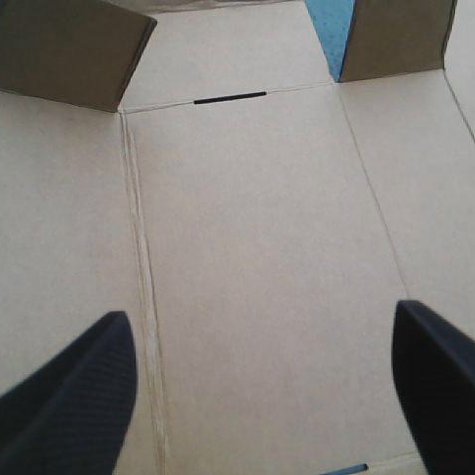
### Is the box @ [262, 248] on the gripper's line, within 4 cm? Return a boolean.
false

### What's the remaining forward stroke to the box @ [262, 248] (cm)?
approximately 22 cm

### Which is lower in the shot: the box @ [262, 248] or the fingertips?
the fingertips

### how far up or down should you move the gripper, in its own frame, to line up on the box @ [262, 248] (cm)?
down 8 cm

